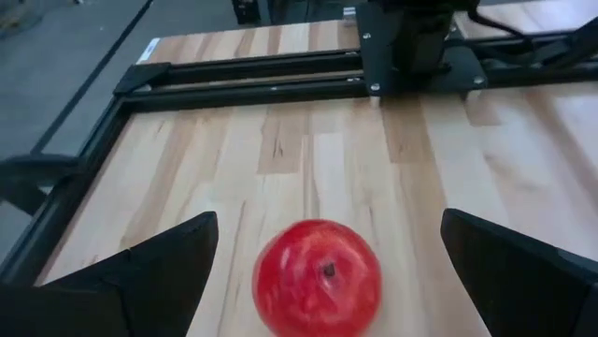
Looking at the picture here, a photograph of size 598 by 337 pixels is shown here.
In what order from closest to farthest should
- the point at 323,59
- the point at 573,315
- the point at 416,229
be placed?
1. the point at 573,315
2. the point at 416,229
3. the point at 323,59

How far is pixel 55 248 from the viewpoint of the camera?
28.8 centimetres

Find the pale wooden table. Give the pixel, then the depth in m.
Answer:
[281,140], 0.337 m

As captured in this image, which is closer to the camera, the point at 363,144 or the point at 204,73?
the point at 363,144

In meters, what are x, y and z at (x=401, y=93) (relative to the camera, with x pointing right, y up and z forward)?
(0.107, 0.084, 0.323)

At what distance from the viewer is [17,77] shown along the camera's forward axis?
2005mm

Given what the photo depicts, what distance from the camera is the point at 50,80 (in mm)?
1917

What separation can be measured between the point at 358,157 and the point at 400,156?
4.1 cm

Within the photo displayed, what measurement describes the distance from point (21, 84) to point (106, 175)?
2315mm

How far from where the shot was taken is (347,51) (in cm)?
40.3

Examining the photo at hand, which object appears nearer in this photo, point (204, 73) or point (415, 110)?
point (415, 110)

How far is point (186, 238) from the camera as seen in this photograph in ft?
0.272

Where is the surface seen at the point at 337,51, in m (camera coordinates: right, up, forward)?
(0.049, 0.162, 0.405)

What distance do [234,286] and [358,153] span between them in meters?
0.172

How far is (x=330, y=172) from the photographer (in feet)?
0.985

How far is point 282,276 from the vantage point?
0.179m

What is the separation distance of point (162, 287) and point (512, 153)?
31.8 centimetres

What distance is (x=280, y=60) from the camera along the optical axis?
0.414 m
